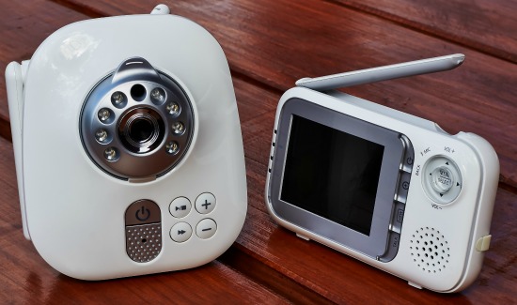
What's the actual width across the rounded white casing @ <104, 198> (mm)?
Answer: Maybe 96 mm.
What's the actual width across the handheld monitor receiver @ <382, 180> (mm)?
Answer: Maybe 110 mm.
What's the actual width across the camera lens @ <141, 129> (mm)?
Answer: Maybe 20 mm.
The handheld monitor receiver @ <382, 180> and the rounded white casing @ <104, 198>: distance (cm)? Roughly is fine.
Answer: About 12 cm.
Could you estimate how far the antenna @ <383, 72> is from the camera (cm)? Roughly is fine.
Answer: 64 cm from the camera.
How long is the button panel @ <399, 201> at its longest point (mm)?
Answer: 54 mm end to end.
